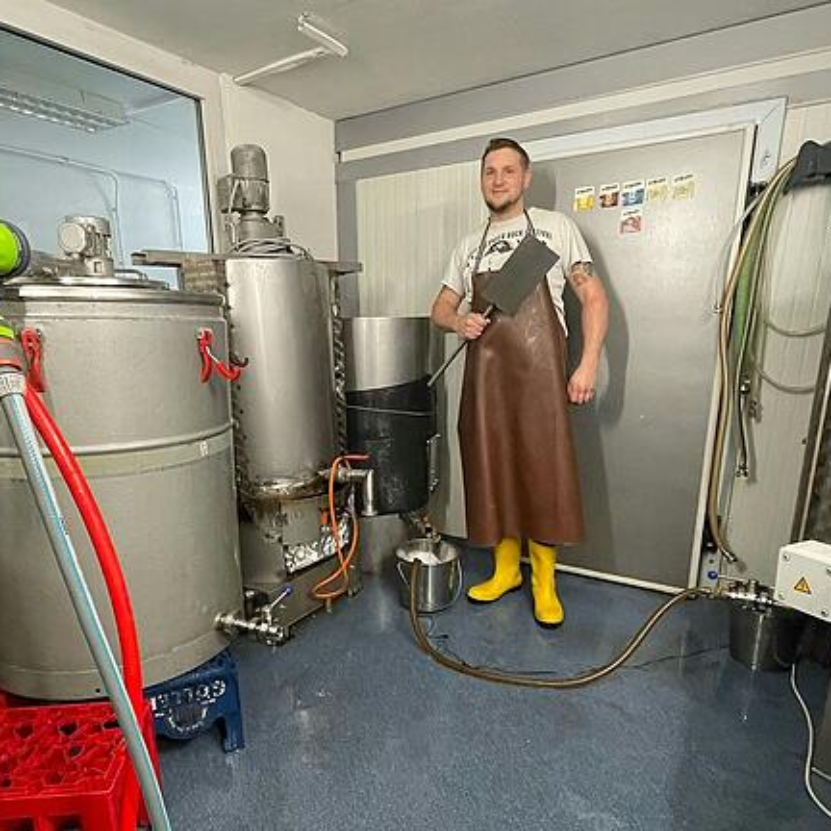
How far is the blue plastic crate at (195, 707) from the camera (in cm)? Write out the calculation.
Endpoints: (225, 649), (225, 752)
Real span ~ 24.3 cm
Span in pixels = 752 - 649 = 103 px
Focal length ~ 530 px
Depth = focal length * real span / span in pixels = 530 * 24.3 / 103 = 125.0 cm
